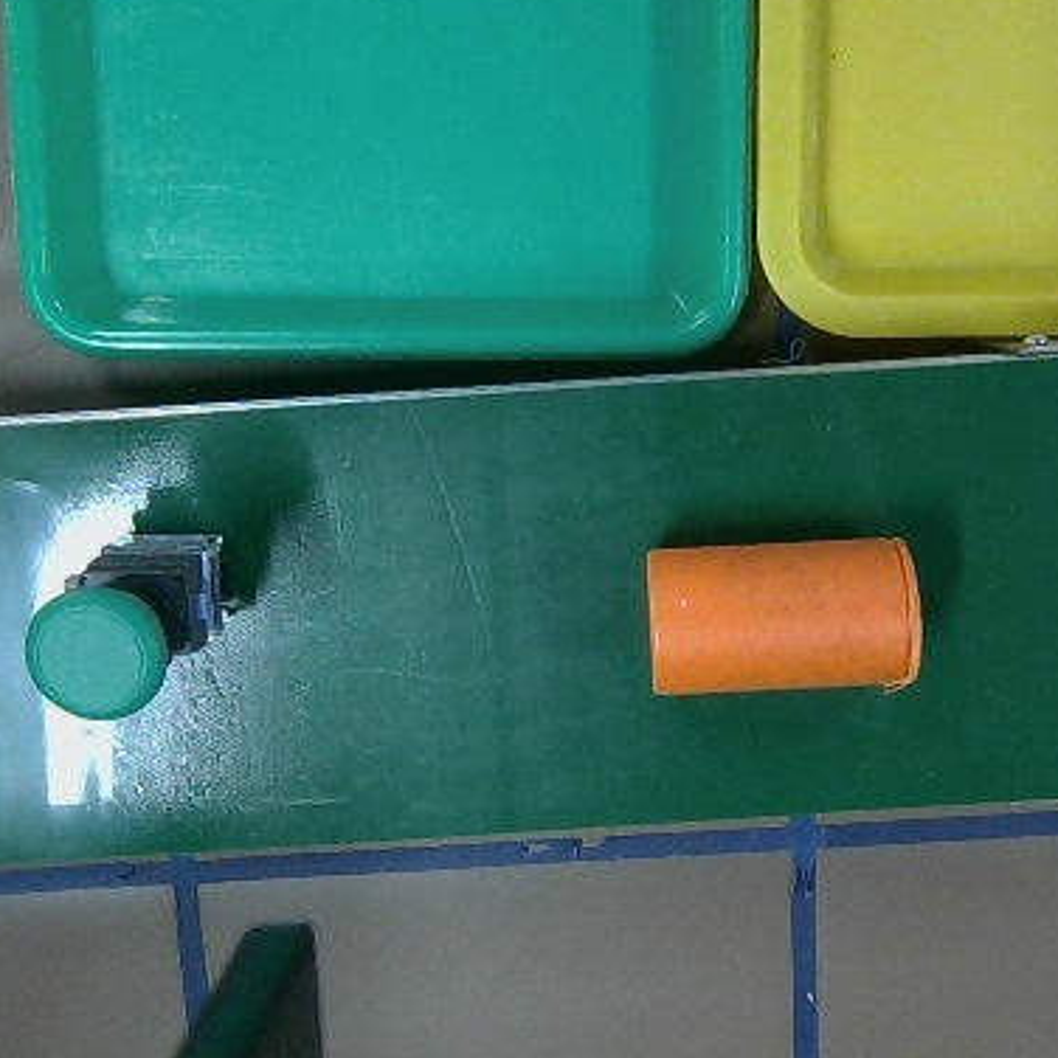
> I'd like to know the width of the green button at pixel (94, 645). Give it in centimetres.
3.8 cm
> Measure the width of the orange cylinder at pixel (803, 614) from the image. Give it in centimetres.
4.4 cm
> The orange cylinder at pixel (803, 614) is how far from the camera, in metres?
0.399 m
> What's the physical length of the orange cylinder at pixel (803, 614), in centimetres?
8.2 cm
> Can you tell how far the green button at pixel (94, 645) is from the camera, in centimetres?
36.2 cm
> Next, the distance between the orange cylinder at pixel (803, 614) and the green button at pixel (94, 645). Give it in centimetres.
20.5 cm
